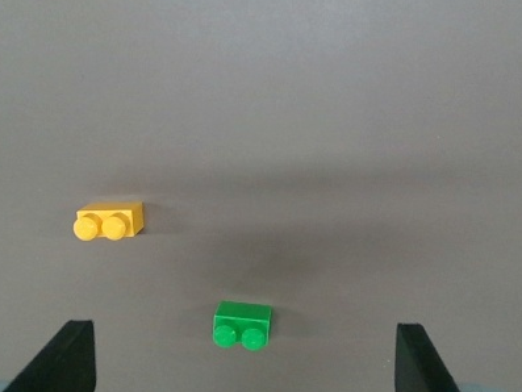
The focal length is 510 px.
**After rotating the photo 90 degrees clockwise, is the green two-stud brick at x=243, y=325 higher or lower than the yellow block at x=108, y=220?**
lower

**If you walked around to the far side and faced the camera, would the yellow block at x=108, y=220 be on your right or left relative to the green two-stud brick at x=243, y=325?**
right

